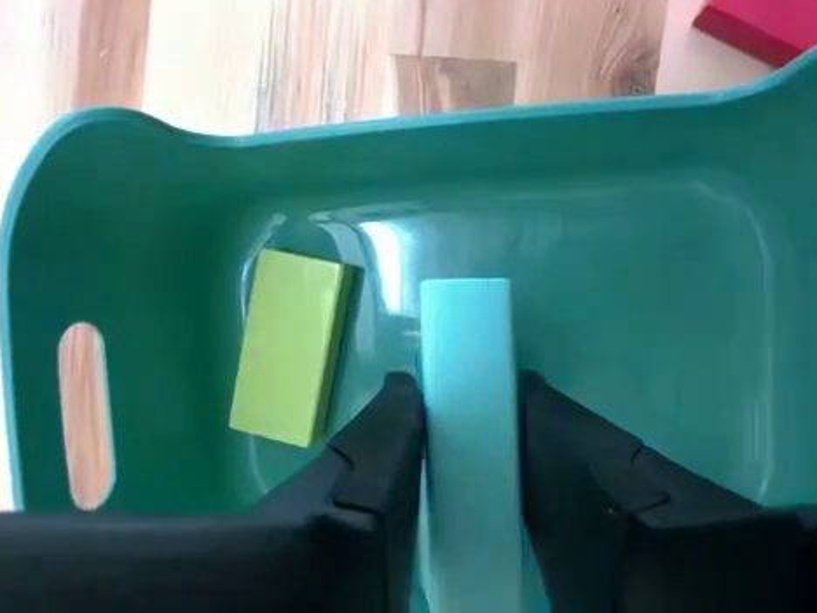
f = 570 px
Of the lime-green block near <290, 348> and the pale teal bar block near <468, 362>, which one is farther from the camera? the lime-green block
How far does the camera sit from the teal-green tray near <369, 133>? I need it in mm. Around 138 mm.
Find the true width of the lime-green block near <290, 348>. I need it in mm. 31 mm or so.
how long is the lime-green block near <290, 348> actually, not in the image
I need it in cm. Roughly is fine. Probably 6 cm.
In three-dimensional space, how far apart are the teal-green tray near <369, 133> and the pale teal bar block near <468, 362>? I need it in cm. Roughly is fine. That's roughly 7 cm.
